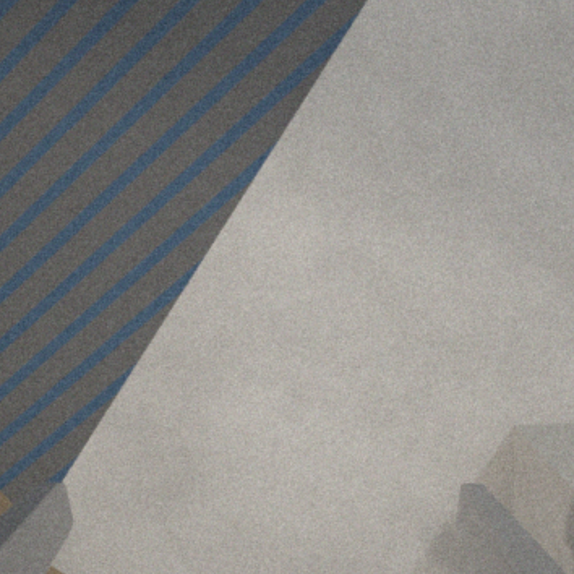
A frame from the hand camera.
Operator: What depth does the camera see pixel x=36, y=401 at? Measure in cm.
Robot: ~17.3 centimeters.
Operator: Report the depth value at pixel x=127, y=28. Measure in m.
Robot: ~0.154 meters.
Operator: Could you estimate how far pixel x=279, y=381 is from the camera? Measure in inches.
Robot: ~6.3 inches.
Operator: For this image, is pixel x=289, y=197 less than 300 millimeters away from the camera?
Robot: Yes.
